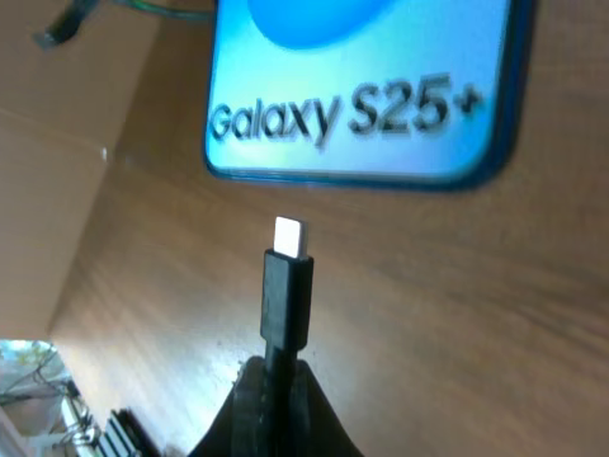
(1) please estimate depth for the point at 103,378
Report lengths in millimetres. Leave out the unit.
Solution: 614
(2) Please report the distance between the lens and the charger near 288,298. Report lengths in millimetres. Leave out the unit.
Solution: 86
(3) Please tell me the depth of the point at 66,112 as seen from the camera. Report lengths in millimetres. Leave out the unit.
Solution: 714
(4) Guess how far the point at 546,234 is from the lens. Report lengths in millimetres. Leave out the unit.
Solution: 288
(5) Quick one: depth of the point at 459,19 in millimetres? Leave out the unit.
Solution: 65
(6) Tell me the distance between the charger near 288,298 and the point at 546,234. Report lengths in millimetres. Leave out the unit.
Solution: 263
